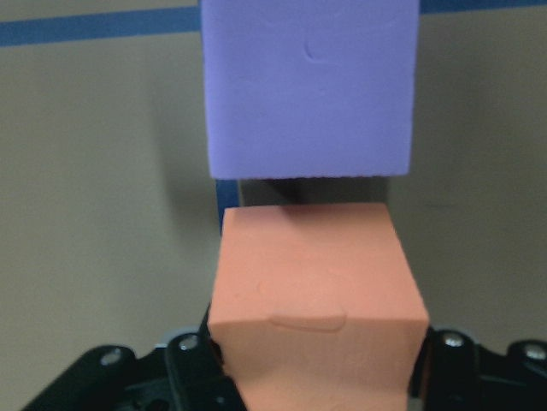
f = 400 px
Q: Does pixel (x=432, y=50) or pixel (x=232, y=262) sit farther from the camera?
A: Pixel (x=432, y=50).
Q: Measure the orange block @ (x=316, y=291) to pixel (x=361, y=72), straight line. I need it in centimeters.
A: 6.4 cm.
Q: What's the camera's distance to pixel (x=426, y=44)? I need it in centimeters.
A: 16.5 cm.
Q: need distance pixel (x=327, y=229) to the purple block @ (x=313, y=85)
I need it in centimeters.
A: 5.0 cm.
